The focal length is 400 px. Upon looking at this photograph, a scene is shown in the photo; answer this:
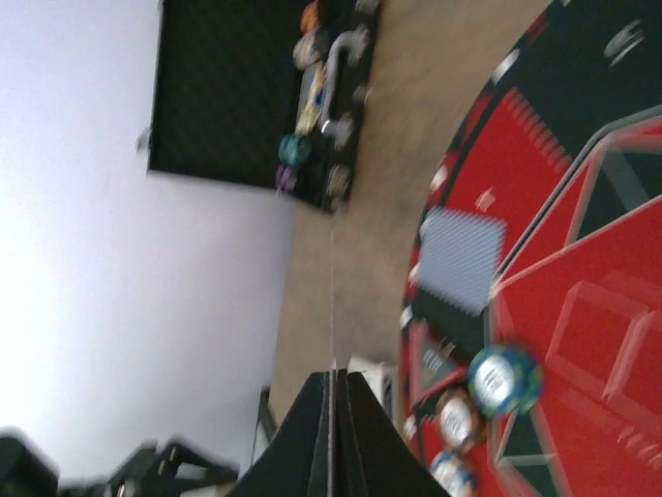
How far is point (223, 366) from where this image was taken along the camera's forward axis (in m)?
0.779

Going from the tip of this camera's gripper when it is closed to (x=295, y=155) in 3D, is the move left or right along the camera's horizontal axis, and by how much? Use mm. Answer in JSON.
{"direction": "left", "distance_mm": 51}

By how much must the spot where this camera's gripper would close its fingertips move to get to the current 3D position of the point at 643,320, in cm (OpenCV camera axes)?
(14.5, -0.1, 9.1)

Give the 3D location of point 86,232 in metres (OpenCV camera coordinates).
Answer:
(-0.384, -0.025, 0.633)

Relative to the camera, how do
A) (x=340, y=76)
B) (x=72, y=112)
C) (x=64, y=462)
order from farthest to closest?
(x=64, y=462) > (x=72, y=112) > (x=340, y=76)

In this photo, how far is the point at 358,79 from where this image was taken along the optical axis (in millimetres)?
461

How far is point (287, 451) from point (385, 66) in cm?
44.4

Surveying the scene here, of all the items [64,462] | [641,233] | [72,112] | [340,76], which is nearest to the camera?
[641,233]

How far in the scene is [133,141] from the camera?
2.056ft

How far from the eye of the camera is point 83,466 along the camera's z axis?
0.725 metres

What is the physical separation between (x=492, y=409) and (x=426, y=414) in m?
0.090

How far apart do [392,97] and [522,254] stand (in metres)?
0.236

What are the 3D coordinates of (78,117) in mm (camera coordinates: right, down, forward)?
(-371, -194, 591)

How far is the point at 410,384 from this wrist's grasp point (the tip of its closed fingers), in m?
0.279

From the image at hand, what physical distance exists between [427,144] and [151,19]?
49.3cm

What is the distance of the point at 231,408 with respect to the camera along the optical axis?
0.809 m

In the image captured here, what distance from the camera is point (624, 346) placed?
19.3cm

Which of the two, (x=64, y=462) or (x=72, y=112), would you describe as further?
(x=64, y=462)

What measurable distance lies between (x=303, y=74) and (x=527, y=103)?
0.443 meters

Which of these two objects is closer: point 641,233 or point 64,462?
point 641,233

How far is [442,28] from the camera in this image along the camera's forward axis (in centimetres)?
34.6

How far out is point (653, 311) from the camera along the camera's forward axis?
18.3cm

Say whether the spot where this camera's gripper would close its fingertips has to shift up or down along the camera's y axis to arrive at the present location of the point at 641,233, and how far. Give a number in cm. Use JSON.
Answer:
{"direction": "up", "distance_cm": 4.2}

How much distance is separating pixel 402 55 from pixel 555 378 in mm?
327

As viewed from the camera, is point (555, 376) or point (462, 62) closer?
point (555, 376)

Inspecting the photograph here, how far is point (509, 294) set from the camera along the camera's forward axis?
0.260 meters

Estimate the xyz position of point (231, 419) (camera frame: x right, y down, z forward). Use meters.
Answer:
(-0.199, 0.348, 0.815)
